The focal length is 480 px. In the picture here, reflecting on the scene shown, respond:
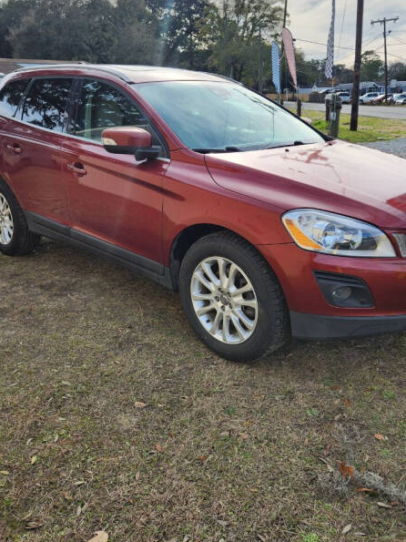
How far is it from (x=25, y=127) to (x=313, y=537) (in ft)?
12.6

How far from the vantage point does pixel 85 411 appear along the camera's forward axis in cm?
259

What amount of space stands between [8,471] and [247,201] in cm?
175

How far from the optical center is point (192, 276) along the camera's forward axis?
3.03 metres

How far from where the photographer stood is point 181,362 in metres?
3.01

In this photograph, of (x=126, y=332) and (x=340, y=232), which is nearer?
(x=340, y=232)

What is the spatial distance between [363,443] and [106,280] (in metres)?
2.64

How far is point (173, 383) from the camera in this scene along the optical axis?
281 centimetres

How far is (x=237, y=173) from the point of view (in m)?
2.75

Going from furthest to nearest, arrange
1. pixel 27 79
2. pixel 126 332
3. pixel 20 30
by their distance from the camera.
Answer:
1. pixel 20 30
2. pixel 27 79
3. pixel 126 332

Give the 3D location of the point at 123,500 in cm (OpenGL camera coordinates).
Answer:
(-33, -96, -205)

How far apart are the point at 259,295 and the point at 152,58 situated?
6454 cm

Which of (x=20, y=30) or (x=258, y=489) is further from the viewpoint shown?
(x=20, y=30)

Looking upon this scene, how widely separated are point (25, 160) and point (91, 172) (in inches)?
37.6

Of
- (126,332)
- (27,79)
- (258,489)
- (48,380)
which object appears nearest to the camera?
(258,489)

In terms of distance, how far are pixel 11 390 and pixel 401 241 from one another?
2304 mm

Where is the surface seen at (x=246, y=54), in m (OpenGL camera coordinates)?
(5.92, 29.62, -63.67)

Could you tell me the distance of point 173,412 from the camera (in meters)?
2.58

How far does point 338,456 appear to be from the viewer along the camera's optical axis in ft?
7.37

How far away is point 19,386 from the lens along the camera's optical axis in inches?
111

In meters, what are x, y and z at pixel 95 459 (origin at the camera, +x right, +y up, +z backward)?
(-0.50, -0.87, -2.27)

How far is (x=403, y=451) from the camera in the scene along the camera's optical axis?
2261 millimetres

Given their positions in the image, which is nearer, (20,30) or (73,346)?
(73,346)
